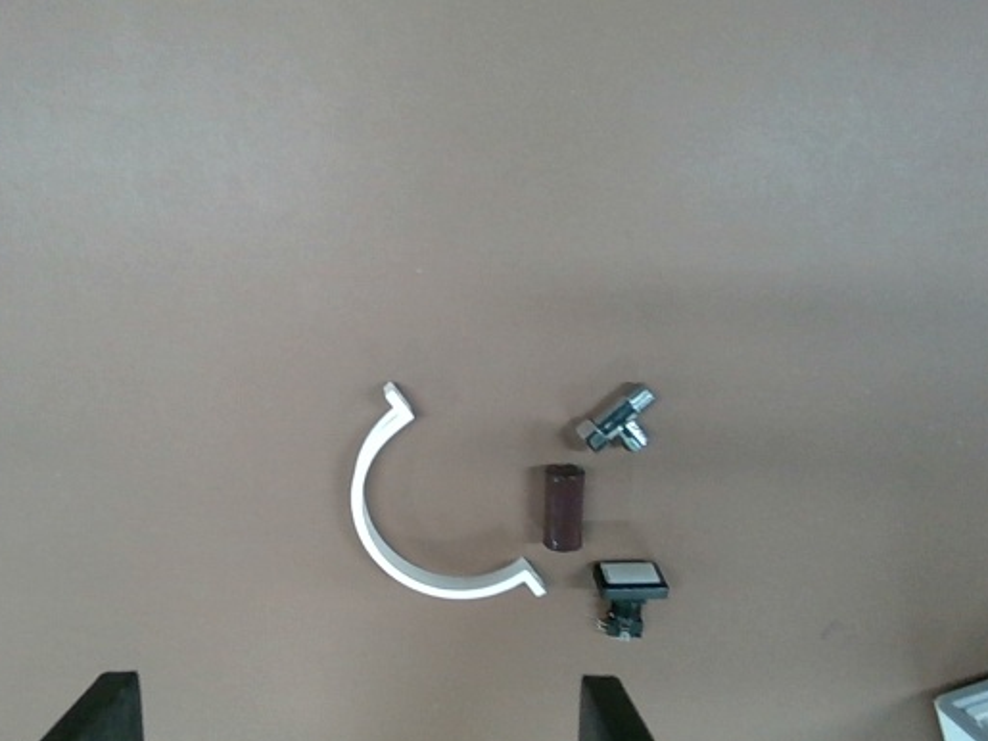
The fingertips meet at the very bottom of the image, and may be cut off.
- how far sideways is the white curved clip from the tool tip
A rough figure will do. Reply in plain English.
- Should be 10 centimeters right.
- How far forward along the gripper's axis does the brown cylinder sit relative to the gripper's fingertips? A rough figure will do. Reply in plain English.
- Roughly 38 centimeters.
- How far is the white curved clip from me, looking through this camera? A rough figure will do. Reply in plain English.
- Around 57 centimeters.
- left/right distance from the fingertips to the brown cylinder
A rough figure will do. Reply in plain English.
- 13 centimeters right, more or less.
